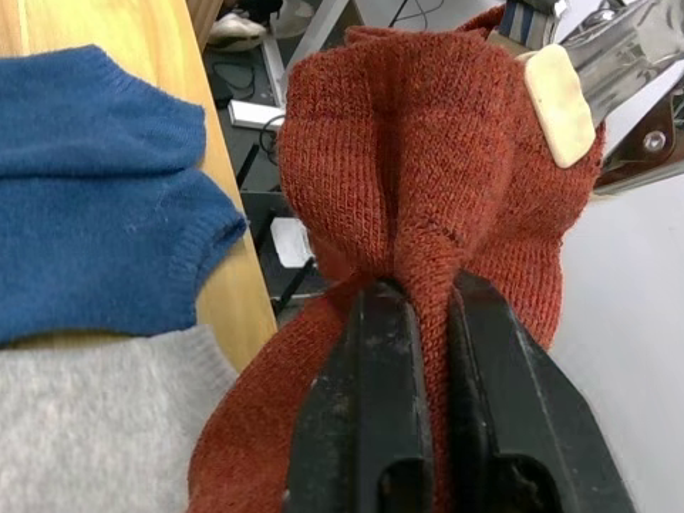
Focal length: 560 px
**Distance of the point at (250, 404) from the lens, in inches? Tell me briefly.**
Along the camera's viewing axis, the point at (250, 404) is 4.7 in out.

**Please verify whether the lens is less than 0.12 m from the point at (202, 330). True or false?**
false

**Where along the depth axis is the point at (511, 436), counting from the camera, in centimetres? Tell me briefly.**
The camera sees the point at (511, 436) at a depth of 6.1 cm.

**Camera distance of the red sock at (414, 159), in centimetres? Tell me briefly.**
The red sock at (414, 159) is at a depth of 9.4 cm.

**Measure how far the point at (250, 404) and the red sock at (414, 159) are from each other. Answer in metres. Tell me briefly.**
Going straight from the point at (250, 404) to the red sock at (414, 159) covers 0.062 m.

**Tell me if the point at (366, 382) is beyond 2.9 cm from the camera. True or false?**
true

